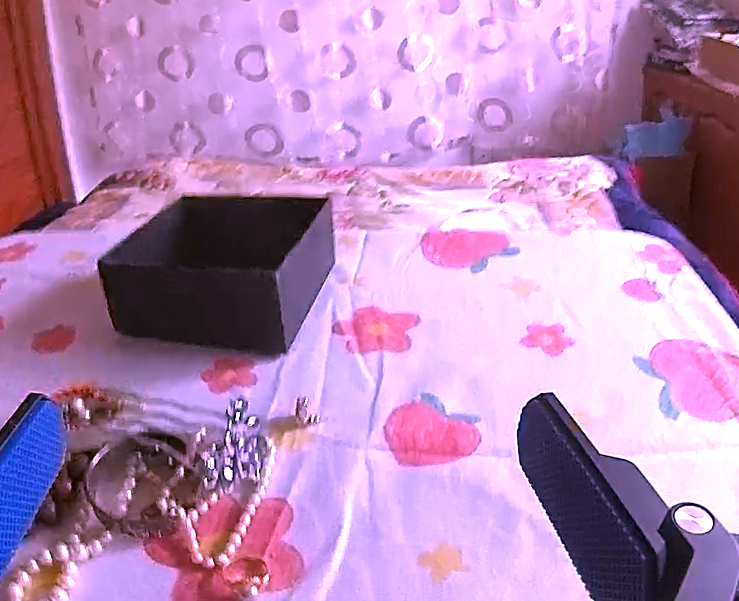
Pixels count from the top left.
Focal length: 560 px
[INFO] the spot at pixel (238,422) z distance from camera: 28 centimeters
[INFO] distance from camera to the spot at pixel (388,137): 218 centimeters
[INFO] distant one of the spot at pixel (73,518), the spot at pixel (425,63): the spot at pixel (425,63)
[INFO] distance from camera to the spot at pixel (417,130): 216 centimeters
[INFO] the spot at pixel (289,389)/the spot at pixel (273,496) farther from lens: the spot at pixel (289,389)
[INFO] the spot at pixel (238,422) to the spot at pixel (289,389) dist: 4 centimeters
